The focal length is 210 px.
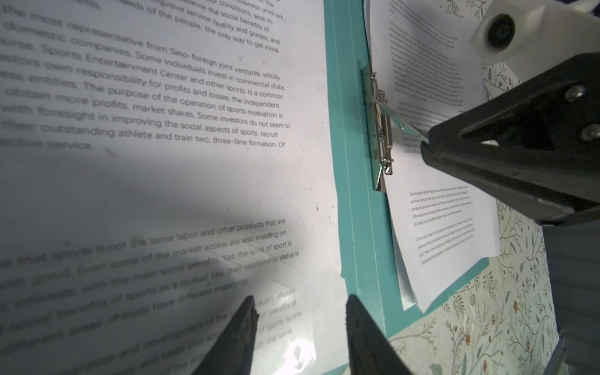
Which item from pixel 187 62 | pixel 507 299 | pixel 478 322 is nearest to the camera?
pixel 187 62

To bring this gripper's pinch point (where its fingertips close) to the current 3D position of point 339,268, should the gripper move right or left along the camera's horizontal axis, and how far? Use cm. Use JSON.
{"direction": "right", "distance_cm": 2.7}

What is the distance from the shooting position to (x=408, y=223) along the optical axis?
187 mm

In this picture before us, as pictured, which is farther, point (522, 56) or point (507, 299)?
point (507, 299)

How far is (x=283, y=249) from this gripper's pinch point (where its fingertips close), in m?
0.03

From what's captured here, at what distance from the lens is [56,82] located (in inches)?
3.07

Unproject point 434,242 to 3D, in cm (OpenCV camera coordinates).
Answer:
(13.3, 5.0, 21.0)

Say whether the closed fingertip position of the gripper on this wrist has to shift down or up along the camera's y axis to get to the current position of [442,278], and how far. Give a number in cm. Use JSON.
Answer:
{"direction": "down", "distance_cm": 3.5}

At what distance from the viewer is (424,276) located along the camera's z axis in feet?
0.64

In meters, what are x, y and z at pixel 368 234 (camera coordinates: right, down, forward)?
(0.052, 0.033, 0.160)

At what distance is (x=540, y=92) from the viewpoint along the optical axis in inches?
4.17

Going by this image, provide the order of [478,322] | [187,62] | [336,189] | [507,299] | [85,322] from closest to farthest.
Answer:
[85,322], [187,62], [336,189], [478,322], [507,299]

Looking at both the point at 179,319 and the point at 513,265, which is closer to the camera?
the point at 179,319

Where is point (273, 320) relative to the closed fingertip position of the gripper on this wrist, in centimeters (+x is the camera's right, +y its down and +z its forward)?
(-1.4, 1.6, 2.0)

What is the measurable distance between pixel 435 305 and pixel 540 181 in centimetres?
15.4

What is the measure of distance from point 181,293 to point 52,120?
0.08m

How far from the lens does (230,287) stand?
0.10m

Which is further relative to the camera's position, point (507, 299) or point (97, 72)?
point (507, 299)

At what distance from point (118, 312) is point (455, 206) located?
0.984 ft

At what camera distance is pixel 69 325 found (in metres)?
0.07

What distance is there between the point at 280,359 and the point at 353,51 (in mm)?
205

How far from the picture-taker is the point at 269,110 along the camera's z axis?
12.4 centimetres

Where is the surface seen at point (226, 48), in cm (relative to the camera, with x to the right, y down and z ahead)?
(-4.0, -7.1, 11.4)

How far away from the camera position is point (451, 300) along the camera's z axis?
22.5cm

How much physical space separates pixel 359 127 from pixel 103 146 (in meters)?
0.15

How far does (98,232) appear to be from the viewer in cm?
8.0
